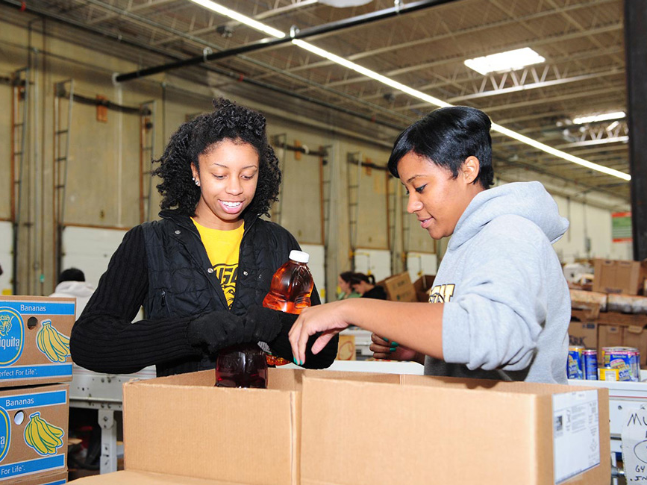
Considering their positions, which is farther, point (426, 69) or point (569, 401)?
point (426, 69)

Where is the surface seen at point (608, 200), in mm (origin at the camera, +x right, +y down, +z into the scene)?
(10958, -1621, 26136)

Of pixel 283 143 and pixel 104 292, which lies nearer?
pixel 104 292

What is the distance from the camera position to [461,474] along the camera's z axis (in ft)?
2.93

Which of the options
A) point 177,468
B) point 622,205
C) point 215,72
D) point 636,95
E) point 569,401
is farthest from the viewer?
point 622,205

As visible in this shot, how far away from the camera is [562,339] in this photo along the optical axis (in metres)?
1.30

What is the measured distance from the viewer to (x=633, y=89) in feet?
19.9

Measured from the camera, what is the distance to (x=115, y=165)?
9.58m

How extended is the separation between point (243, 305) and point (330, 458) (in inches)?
27.3

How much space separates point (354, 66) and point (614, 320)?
5881 mm

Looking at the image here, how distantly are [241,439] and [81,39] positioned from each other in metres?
9.31

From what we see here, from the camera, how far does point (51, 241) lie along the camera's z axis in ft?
28.4

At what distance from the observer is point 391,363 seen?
3.18 meters

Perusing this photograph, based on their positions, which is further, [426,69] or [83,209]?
[426,69]

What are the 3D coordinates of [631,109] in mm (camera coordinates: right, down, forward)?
(2755, -1191, 6081)

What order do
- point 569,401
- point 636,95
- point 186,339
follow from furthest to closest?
1. point 636,95
2. point 186,339
3. point 569,401

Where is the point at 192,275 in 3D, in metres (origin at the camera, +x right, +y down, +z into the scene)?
(-0.32, 0.08, 1.63)

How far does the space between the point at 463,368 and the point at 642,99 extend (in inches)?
217

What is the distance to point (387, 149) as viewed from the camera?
16.1 m

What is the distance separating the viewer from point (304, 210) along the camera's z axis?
13129mm

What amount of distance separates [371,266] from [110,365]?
13.4 meters

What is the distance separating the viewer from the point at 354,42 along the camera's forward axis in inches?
425

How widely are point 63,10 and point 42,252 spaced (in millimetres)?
3241
